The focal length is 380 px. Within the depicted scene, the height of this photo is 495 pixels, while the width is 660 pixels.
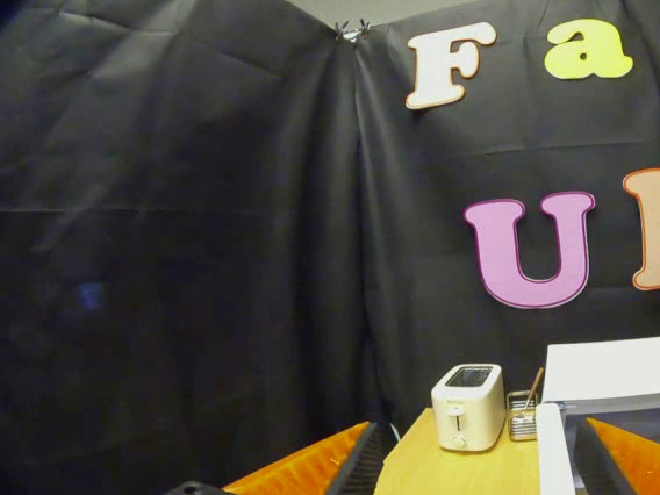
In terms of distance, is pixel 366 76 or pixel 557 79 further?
pixel 366 76

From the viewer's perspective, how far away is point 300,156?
0.903 metres

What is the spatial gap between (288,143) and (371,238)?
35.4 cm

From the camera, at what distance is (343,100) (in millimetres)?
1066

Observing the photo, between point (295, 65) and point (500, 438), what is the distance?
1.148 m

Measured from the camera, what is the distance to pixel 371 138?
1.051 m

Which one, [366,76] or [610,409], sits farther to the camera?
[366,76]

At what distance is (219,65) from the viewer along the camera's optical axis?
0.715m

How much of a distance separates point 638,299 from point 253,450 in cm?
87.8

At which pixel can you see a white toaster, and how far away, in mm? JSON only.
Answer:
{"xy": [468, 406], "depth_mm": 576}

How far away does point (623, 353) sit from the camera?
425 millimetres

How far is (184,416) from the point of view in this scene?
54.7 centimetres

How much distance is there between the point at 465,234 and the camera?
855 millimetres

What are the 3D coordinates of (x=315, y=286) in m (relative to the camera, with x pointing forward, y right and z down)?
(0.893, -0.037, 0.104)

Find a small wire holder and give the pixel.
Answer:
[523,414]

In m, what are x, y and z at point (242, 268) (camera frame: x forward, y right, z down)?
(0.721, -0.176, 0.045)

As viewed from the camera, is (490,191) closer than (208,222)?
No

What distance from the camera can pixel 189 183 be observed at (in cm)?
65.4

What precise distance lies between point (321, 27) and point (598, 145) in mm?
943
